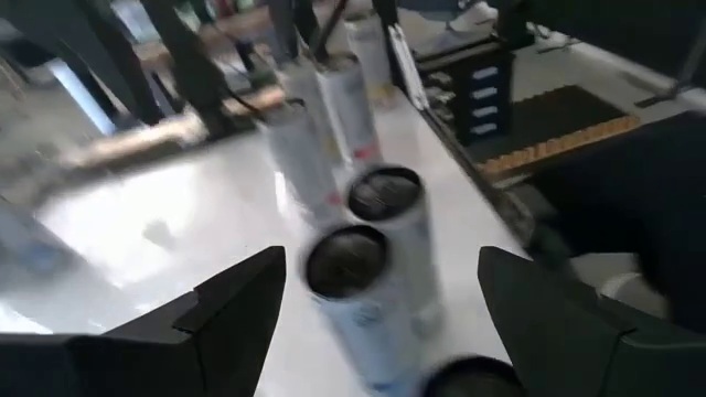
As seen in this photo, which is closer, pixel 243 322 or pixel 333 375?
pixel 243 322

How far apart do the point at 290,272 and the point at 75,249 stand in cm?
38.4

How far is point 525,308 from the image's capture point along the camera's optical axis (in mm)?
83

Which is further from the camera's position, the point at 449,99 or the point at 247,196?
the point at 449,99

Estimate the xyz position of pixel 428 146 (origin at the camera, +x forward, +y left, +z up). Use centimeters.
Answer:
(53.6, -10.9, 8.3)

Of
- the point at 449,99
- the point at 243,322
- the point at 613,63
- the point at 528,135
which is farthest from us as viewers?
the point at 613,63

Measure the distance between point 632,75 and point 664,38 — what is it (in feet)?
0.77

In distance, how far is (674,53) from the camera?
2077 mm

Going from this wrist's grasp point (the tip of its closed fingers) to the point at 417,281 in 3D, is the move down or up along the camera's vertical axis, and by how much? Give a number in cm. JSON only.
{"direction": "down", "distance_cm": 3.9}

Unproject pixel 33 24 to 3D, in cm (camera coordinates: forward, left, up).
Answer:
(14.2, 12.9, 7.1)

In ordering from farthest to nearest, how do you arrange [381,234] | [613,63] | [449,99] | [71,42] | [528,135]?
[613,63], [528,135], [449,99], [381,234], [71,42]

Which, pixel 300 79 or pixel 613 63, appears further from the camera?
pixel 613 63

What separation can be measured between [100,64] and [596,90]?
261.9 cm

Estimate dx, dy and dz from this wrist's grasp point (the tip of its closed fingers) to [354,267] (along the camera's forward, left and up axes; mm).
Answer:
(92, 11, -18)

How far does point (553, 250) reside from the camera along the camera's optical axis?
32.9 centimetres

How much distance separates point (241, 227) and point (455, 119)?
51.0 centimetres

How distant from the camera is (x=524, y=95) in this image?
7.449 ft

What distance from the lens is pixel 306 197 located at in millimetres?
419

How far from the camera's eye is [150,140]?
0.76 m

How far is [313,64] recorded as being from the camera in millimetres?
455

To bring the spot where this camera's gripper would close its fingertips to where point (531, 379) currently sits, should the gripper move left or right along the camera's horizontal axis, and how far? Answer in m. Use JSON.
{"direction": "right", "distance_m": 0.030}

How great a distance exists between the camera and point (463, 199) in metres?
0.44

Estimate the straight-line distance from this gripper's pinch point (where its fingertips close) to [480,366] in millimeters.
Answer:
75

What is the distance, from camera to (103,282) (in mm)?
480

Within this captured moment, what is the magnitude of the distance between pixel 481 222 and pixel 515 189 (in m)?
0.06

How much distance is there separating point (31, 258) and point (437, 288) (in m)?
0.55

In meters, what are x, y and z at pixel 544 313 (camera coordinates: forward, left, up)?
(0.076, -0.041, -0.024)
